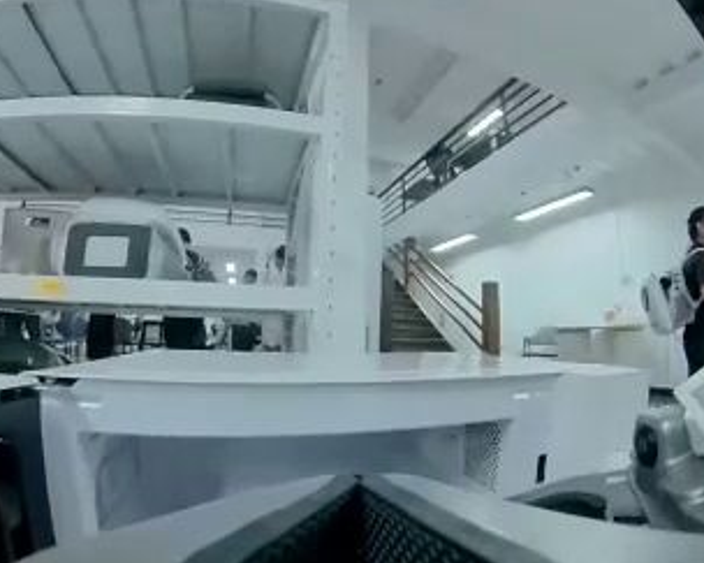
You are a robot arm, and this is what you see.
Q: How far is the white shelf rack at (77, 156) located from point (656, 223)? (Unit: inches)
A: About 178 inches.
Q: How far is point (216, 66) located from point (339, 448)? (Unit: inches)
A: About 51 inches.
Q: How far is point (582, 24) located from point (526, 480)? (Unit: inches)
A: About 107 inches.
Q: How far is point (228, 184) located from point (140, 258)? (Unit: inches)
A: About 18 inches.
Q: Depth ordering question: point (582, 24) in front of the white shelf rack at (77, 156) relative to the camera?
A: No.
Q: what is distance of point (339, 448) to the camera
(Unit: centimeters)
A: About 44 centimeters.
